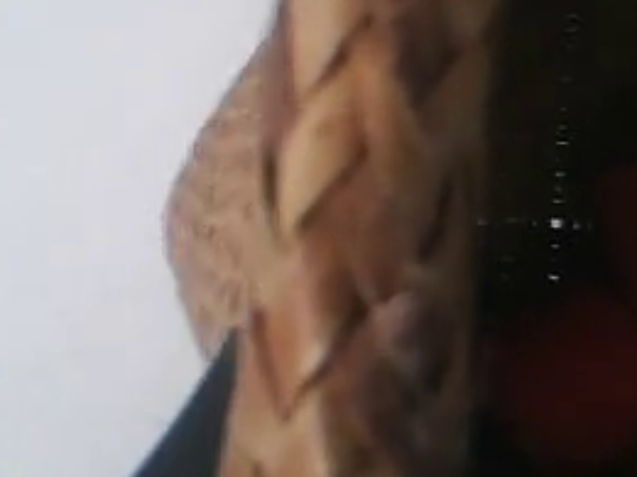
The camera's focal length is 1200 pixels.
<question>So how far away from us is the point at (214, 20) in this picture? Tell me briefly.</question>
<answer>The z-distance from the camera to the point at (214, 20) is 50.9 centimetres.</answer>
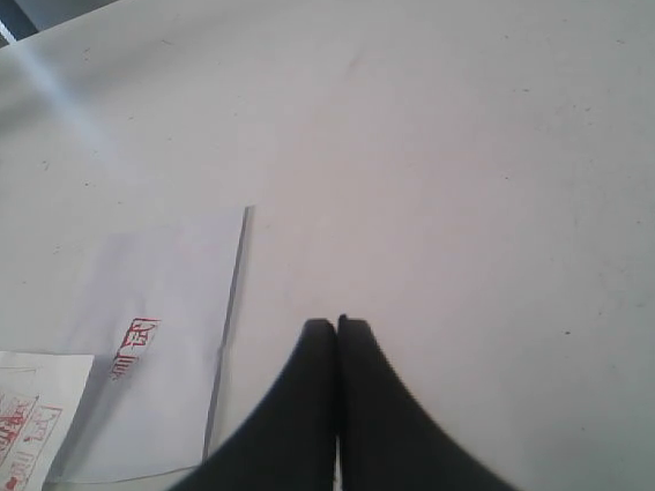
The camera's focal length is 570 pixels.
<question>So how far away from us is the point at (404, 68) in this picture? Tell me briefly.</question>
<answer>The z-distance from the camera to the point at (404, 68) is 39.9 centimetres.</answer>
